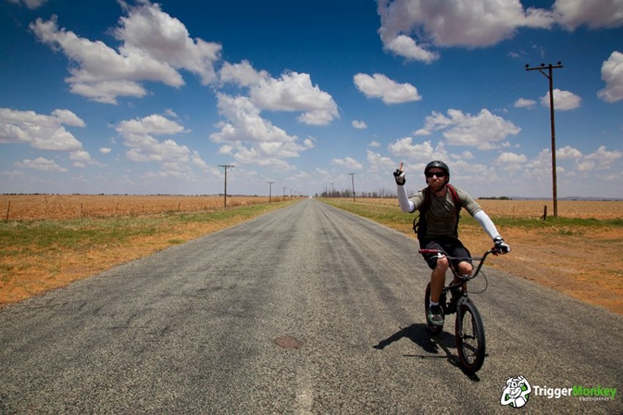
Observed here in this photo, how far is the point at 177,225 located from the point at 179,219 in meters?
5.88

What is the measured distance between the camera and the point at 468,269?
148 inches

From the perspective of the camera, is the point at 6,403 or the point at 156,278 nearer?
the point at 6,403

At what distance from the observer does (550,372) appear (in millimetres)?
3412

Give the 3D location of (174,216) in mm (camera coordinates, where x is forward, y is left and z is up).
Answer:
(31219, 12910, -861)

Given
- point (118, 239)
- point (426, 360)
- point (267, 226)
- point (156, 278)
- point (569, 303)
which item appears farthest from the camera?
point (267, 226)

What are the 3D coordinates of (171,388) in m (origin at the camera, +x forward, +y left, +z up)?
(3.05, 1.29, -1.66)

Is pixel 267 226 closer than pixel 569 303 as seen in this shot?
No

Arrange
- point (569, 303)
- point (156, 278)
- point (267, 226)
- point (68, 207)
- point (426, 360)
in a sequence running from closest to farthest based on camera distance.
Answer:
point (426, 360)
point (569, 303)
point (156, 278)
point (267, 226)
point (68, 207)

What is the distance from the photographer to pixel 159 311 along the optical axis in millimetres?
5168

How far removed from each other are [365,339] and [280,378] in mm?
1376

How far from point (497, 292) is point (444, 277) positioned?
3.57 meters

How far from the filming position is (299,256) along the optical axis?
1034 centimetres

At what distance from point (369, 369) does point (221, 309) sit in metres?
2.80

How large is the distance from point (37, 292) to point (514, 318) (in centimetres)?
857

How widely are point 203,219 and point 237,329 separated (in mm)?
24553

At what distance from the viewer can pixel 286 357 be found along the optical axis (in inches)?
146

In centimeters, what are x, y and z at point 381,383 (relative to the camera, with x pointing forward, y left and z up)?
(317, -67, -168)

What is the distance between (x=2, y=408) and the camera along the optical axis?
2721mm

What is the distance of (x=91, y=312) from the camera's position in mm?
5164

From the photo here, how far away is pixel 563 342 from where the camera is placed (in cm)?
419

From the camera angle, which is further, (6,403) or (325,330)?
(325,330)

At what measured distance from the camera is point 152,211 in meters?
40.4
